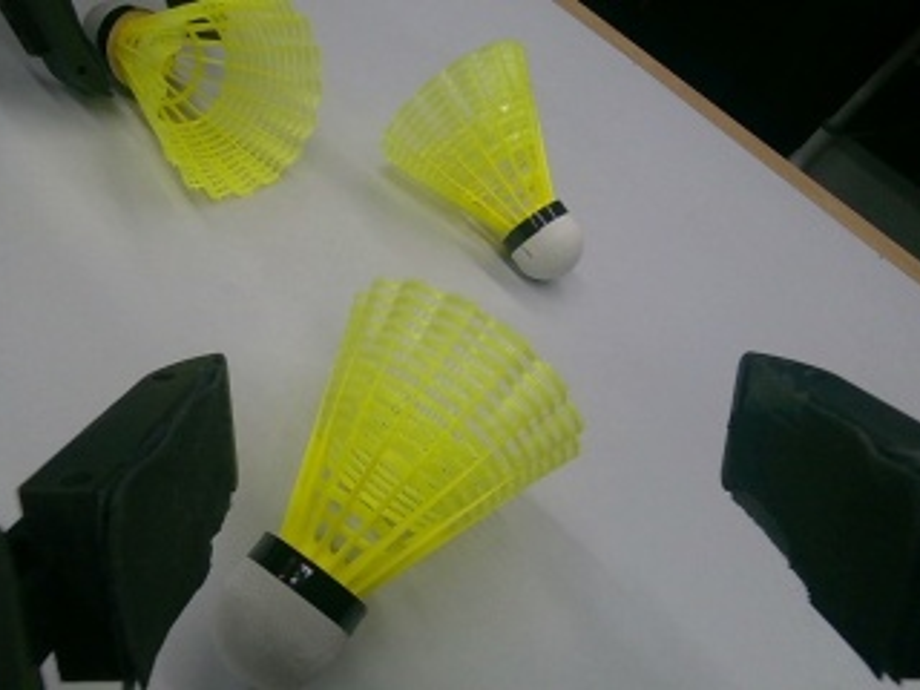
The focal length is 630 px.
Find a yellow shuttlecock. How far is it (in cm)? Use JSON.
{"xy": [449, 424], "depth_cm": 12.5}
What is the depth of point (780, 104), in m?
1.560
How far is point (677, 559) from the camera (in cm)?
18.6
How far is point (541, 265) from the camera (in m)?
0.231
